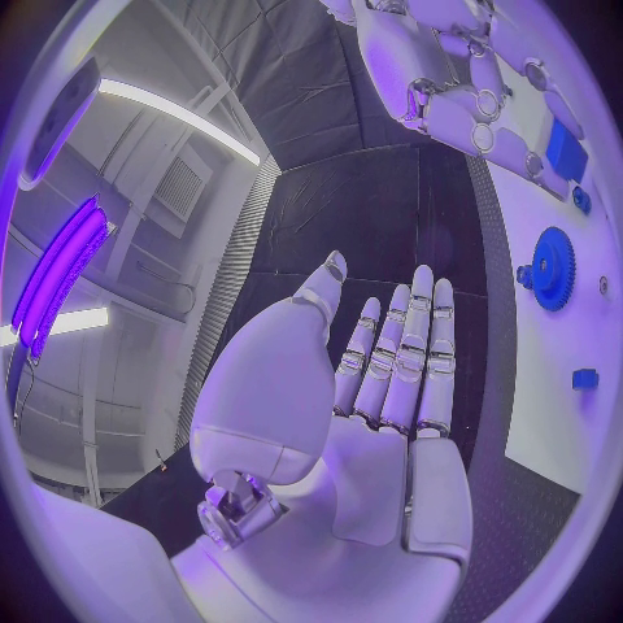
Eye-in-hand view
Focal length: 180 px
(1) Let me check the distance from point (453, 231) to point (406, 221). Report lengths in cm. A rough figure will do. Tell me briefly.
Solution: It's about 22 centimeters.
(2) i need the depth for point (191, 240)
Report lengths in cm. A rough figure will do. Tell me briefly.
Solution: 160 centimeters.
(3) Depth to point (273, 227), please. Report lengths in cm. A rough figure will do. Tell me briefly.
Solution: Maybe 116 centimeters.
